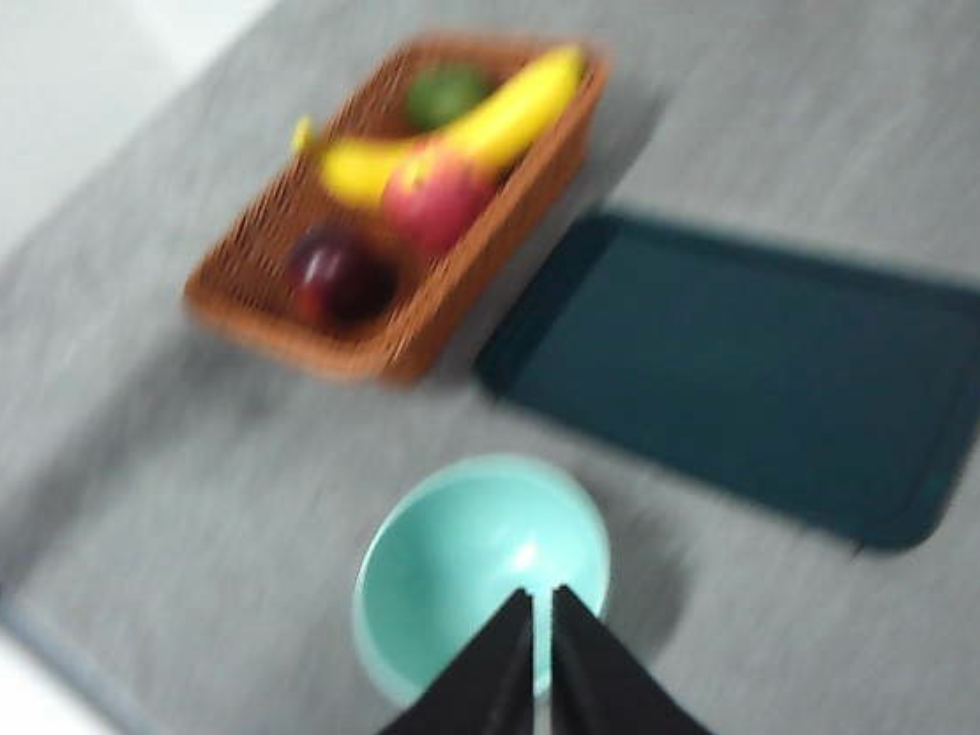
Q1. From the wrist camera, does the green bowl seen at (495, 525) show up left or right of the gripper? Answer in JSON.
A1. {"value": "left"}

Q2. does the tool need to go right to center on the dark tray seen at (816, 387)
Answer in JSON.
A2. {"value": true}

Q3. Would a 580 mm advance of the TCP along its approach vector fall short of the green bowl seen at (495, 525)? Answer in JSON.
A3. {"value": false}

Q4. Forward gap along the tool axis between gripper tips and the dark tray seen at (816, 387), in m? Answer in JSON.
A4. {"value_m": 0.288}

